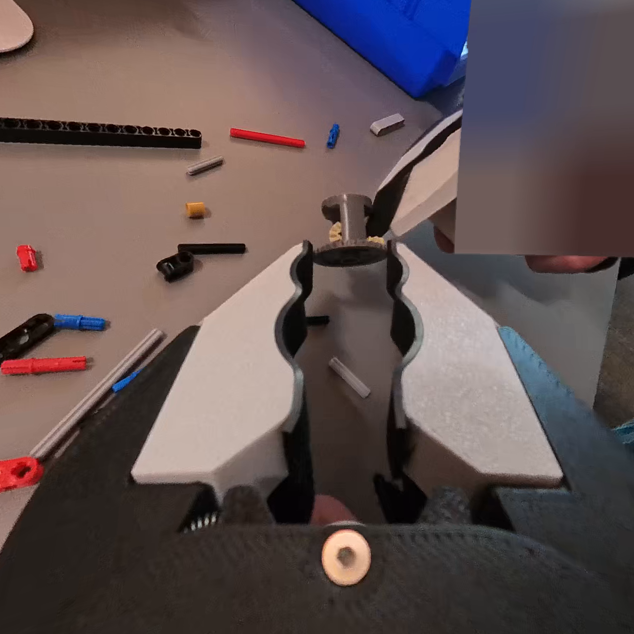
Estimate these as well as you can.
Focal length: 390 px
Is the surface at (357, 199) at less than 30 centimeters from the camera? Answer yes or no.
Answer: Yes.
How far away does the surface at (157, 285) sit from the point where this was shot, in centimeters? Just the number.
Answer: 17.8
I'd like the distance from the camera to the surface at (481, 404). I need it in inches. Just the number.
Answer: 2.9
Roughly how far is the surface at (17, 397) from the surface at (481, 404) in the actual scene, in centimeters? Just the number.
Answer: 15.0
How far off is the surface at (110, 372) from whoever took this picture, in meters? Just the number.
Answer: 0.153
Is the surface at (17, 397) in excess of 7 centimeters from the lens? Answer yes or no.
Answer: Yes.
